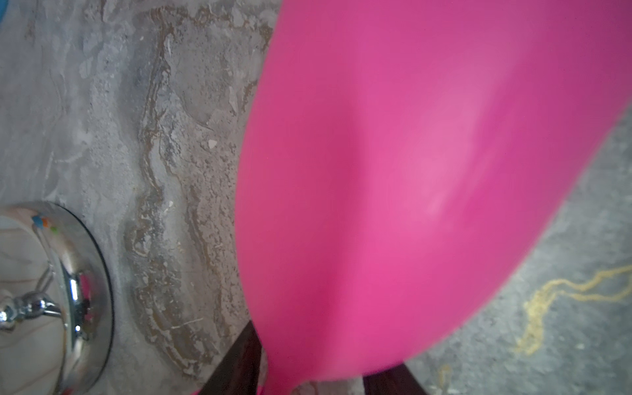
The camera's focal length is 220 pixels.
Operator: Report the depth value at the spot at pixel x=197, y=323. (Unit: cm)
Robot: It's about 13.9 cm away.
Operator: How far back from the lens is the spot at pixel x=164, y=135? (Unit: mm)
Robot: It's about 143 mm away.
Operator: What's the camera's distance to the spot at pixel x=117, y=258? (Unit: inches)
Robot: About 6.2 in from the camera.
